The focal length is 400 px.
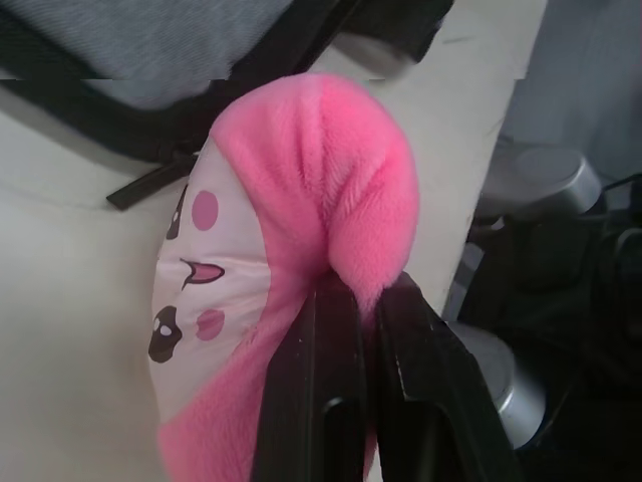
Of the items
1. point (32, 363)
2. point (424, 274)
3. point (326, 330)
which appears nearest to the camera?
point (326, 330)

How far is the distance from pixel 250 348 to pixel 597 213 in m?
0.425

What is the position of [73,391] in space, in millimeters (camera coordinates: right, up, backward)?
(-67, -41, -104)

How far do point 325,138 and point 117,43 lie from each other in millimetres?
65

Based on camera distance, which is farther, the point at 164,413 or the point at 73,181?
the point at 73,181

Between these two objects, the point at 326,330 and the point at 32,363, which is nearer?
the point at 326,330

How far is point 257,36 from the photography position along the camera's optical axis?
0.403 ft

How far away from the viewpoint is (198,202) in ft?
0.305

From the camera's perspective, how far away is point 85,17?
0.321 feet

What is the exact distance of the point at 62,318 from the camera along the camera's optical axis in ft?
0.356

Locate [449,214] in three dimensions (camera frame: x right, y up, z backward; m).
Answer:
(0.056, 0.011, -0.173)

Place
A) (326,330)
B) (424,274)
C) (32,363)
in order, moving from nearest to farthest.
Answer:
(326,330) → (32,363) → (424,274)

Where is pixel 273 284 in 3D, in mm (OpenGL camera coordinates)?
(-11, -10, -89)

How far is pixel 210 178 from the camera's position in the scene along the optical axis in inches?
3.64

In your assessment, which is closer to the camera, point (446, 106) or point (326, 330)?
point (326, 330)

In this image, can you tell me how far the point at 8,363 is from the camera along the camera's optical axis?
0.101 m

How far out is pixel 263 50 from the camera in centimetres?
12.6

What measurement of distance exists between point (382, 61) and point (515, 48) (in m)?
0.098

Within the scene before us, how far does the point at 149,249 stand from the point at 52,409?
4.9cm

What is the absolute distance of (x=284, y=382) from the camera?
61mm

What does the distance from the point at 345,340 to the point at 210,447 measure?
0.121 ft

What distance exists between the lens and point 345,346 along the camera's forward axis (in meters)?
0.064

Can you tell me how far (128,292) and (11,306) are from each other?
0.095ft
